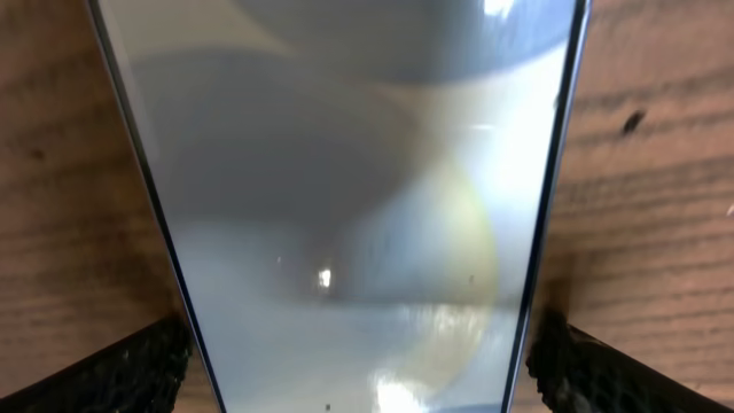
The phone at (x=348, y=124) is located 5.8 cm from the end effector's fingertips.
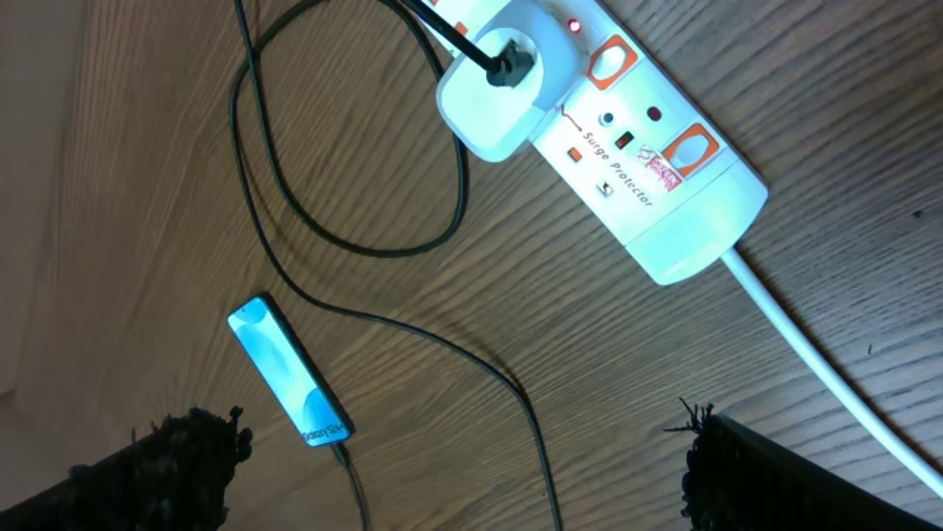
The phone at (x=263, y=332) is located 40.4 cm from the end effector's fingertips.
